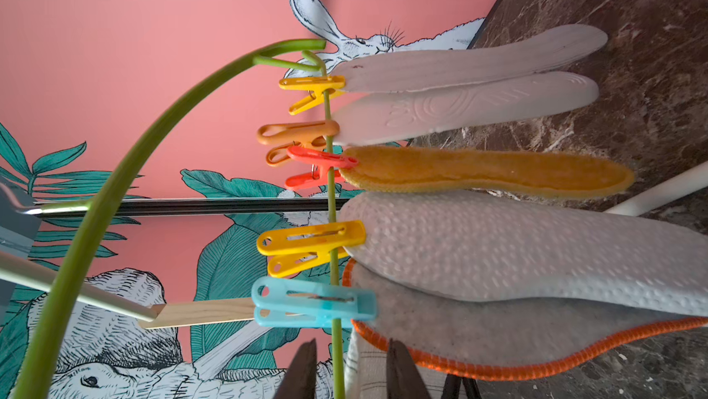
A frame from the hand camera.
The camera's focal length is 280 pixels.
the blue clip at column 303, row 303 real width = 2 cm
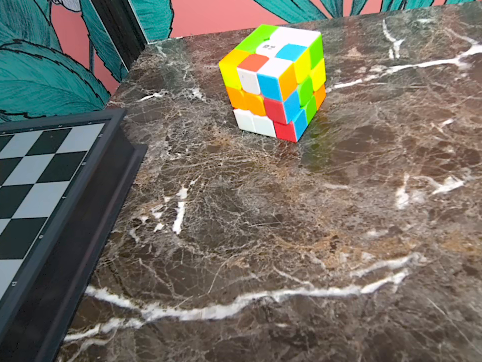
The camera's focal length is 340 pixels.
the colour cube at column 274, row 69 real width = 8 cm
